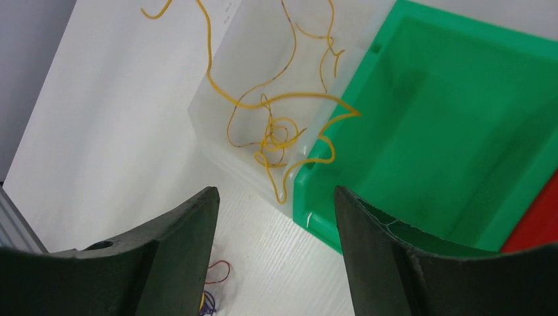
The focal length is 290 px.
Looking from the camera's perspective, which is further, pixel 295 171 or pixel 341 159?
pixel 341 159

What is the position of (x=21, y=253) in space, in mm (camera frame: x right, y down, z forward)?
(-37, 14, 41)

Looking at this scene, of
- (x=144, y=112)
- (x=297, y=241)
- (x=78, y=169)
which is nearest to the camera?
(x=297, y=241)

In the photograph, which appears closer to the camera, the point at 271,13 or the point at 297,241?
the point at 297,241

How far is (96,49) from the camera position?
0.45 metres

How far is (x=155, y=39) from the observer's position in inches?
15.53

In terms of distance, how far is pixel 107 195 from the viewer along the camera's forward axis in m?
0.41

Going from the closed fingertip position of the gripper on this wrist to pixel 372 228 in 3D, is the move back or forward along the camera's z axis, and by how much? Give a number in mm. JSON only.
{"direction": "back", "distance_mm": 59}

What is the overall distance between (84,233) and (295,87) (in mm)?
384

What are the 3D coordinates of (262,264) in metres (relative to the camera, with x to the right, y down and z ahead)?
(-0.015, 0.109, 0.294)

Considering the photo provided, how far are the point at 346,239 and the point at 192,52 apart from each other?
32.5 centimetres

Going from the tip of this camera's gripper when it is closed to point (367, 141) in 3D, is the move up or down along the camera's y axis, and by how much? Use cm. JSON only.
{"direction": "up", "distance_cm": 3.2}

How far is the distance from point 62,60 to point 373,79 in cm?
54.5

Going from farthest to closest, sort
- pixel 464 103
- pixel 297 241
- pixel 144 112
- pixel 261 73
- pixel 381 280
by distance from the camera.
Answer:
pixel 144 112 → pixel 261 73 → pixel 297 241 → pixel 464 103 → pixel 381 280

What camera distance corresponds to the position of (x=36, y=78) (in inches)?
21.07

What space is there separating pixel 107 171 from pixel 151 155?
0.298ft

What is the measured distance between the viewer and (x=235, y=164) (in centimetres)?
27.0

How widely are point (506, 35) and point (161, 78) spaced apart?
14.37 inches

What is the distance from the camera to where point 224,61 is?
0.883 ft

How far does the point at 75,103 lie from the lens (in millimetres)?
464

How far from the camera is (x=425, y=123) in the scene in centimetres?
24.0

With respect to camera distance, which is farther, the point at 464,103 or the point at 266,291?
the point at 266,291

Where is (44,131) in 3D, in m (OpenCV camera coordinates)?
(-0.410, -0.049, 0.496)

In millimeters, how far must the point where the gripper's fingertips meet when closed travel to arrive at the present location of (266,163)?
138

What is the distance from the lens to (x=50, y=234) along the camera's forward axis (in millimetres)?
462

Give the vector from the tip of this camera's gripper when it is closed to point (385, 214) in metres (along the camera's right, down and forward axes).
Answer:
(0.041, 0.003, -0.047)

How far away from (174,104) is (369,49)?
0.870 feet
